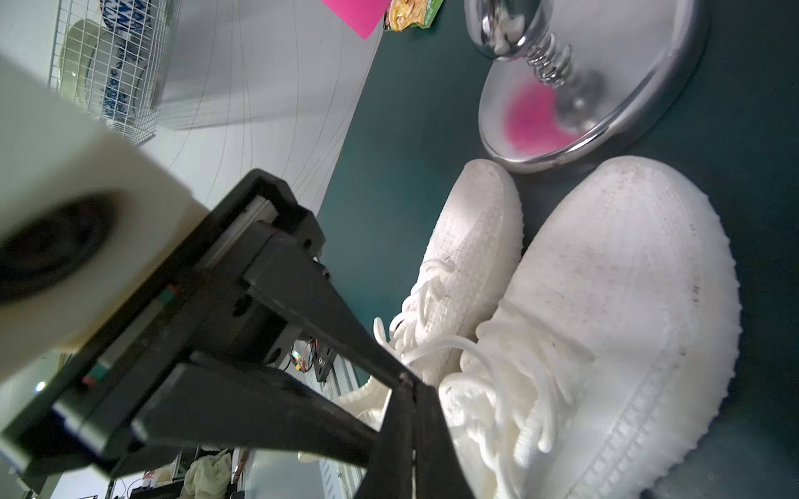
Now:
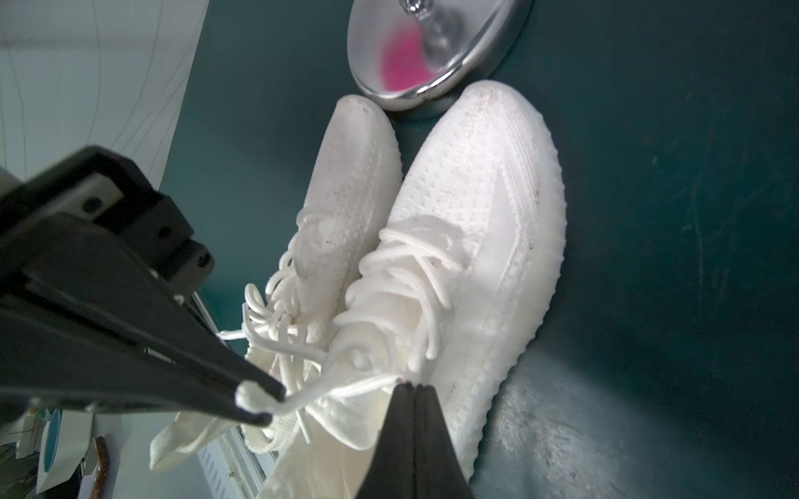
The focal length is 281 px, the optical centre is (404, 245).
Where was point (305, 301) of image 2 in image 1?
[422, 346]
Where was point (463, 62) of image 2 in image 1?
[606, 129]
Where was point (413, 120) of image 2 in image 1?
[541, 181]
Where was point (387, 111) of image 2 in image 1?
[513, 173]
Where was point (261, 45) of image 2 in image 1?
[401, 106]
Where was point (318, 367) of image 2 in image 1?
hidden
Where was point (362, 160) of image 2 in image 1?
[484, 222]
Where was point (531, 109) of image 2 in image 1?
[691, 189]
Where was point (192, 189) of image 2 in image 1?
[336, 219]
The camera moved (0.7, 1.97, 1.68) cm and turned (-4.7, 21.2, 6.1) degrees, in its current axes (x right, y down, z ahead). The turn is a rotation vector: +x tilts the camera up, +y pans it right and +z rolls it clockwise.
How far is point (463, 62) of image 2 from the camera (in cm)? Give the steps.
In image 1: (606, 129)
Lens distortion: small, but non-square pixels can throw off triangulation
Estimated depth ≈ 18.4 cm
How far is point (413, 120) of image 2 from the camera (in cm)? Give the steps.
In image 1: (541, 181)
Lens distortion: small, but non-square pixels can throw off triangulation
Estimated depth ≈ 21.8 cm
